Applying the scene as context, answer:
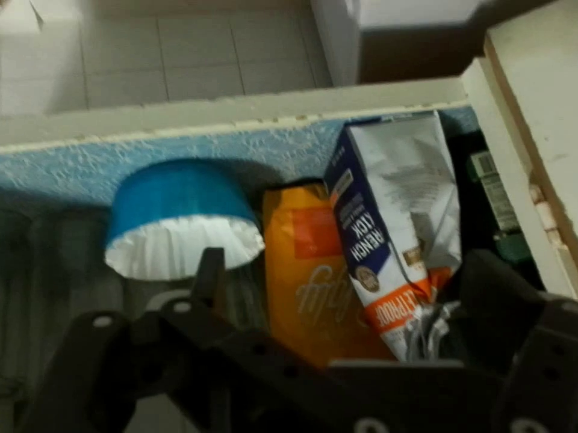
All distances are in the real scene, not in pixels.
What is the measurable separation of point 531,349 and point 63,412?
0.305 ft

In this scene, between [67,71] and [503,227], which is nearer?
[503,227]

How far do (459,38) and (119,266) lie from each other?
0.362 m

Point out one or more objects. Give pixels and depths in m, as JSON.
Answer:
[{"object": "blue-lined bottom shelf", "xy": [285, 145], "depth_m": 0.325}, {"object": "orange printed packet", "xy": [307, 276], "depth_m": 0.363}]

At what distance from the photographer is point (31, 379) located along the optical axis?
0.301 meters

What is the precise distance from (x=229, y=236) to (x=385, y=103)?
0.527 feet

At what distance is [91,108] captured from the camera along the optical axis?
1.922ft

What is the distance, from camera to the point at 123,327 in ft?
0.337

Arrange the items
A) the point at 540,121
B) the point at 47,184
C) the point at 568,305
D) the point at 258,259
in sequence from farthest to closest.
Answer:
1. the point at 258,259
2. the point at 47,184
3. the point at 540,121
4. the point at 568,305

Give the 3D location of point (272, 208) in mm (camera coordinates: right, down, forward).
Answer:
(-14, -6, 371)

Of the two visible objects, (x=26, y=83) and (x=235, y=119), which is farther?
(x=26, y=83)

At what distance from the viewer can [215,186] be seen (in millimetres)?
306

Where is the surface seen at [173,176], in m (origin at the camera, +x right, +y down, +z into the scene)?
(-0.079, -0.028, 0.298)

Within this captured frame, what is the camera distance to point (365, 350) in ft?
1.174

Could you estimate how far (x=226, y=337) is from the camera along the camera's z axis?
3.74 inches

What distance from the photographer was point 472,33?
1.372ft

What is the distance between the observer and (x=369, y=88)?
0.317 m
